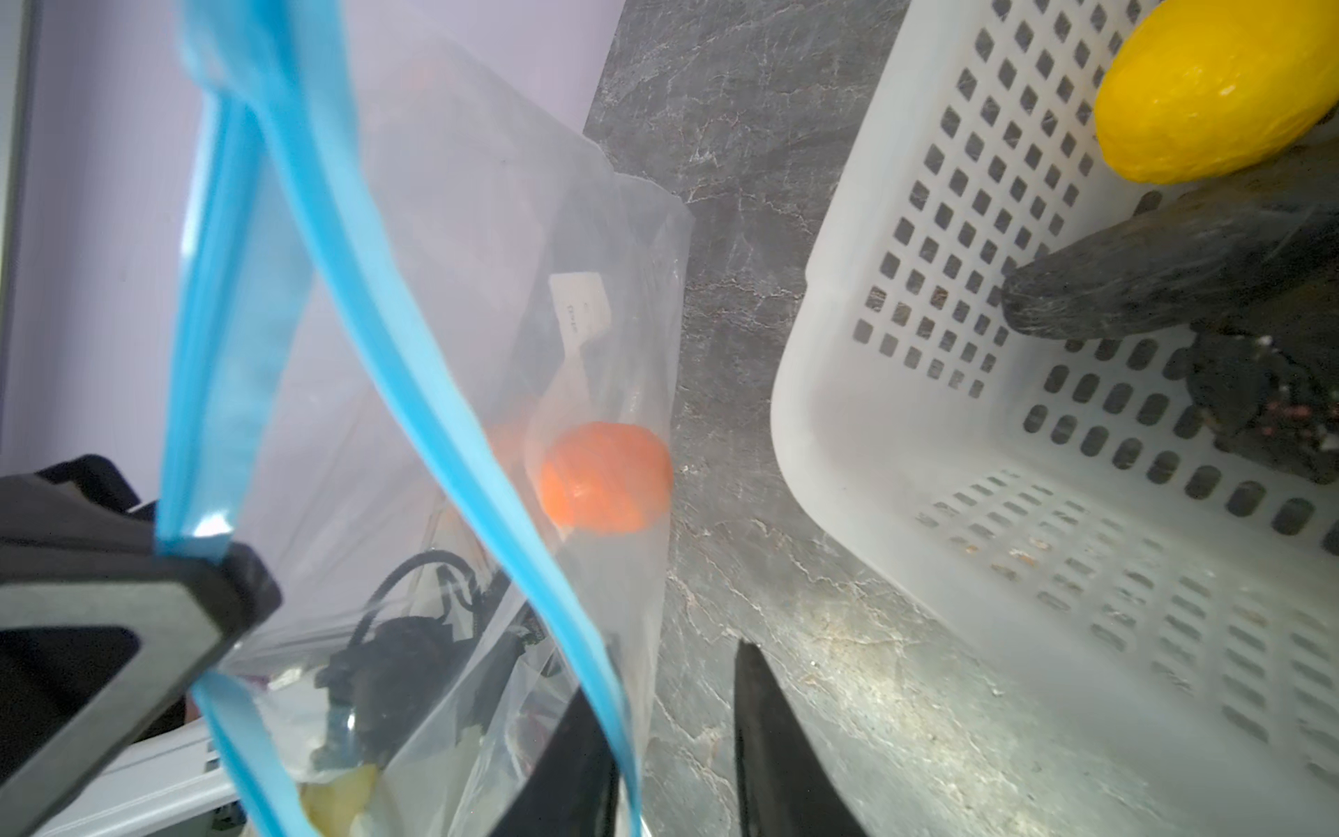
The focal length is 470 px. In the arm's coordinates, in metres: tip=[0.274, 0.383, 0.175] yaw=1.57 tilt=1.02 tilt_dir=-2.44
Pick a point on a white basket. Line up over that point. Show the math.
White basket: at (1015, 469)
Going straight down, the gripper lands at: (942, 589)
Gap right in the image ≈ 0.036 m
Gap up in the image ≈ 0.045 m
Image right, in the arm's axes = (cos(yaw), sin(yaw)) = (cos(1.57), sin(1.57)) = (0.001, 1.000)
Image up, in the arm's axes = (-sin(yaw), cos(yaw)) = (-1.000, 0.001)
Move = gap right * image right + gap up * image up = 0.036 * (0.001, 1.000) + 0.045 * (-1.000, 0.001) = (-0.045, 0.036) m
Goal = tip + move = (0.274, 0.383) + (-0.045, 0.036) = (0.229, 0.419) m
Distance to move = sqrt((-0.045)^2 + 0.036^2) = 0.058 m
Lined up before moving (within 0.02 m)? 0.058 >= 0.02, so no
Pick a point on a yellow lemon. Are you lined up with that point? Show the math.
Yellow lemon: at (1220, 82)
Going straight down, the gripper lands at: (942, 589)
Gap right in the image ≈ 0.104 m
Gap up in the image ≈ 0.135 m
Image right, in the arm's axes = (cos(yaw), sin(yaw)) = (cos(1.57), sin(1.57)) = (0.001, 1.000)
Image up, in the arm's axes = (-sin(yaw), cos(yaw)) = (-1.000, 0.001)
Move = gap right * image right + gap up * image up = 0.104 * (0.001, 1.000) + 0.135 * (-1.000, 0.001) = (-0.135, 0.104) m
Goal = tip + move = (0.274, 0.383) + (-0.135, 0.104) = (0.139, 0.487) m
Distance to move = sqrt((-0.135)^2 + 0.104^2) = 0.170 m
Lined up (within 0.02 m)? 0.170 >= 0.02, so no
